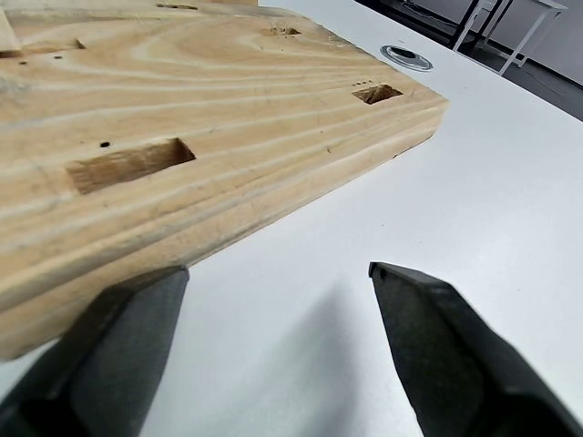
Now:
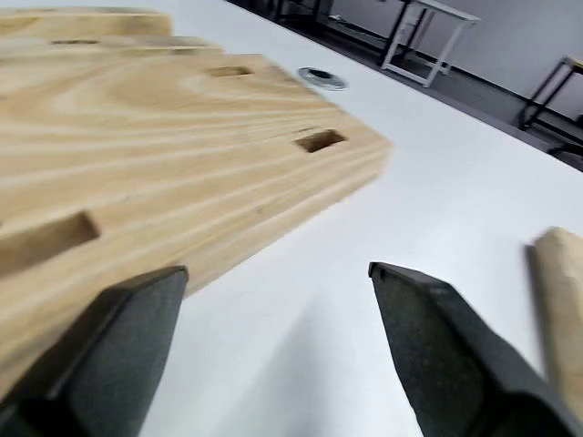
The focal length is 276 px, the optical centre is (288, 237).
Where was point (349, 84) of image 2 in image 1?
[434, 64]
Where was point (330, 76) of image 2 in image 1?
[414, 56]
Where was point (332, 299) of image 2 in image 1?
hidden
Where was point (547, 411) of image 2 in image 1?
on the gripper
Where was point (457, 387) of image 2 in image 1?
on the gripper
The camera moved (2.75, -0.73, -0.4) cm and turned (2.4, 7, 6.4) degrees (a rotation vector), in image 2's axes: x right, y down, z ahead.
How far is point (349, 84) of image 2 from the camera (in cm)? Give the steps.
Match in image 1: (434, 64)
Lens distortion: small
With the camera's turn undone = (434, 64) rotated by (-2.4, -7, -6.4) degrees = (373, 76)
Parallax in x = 373 - 349 = 24 px
Pixels from centre = 373 - 288 = 85 px
Depth = (focal length * move right - pixels from centre * move ahead) / parallax = (276 * 2.75 - 85 * (-0.4)) / 24 = (759 - (-34)) / 24 = 793 / 24 = 33.0 cm
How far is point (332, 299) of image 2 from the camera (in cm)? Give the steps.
Match in image 1: hidden, so can't triangulate
Depth by eye ≈ 13.1 cm
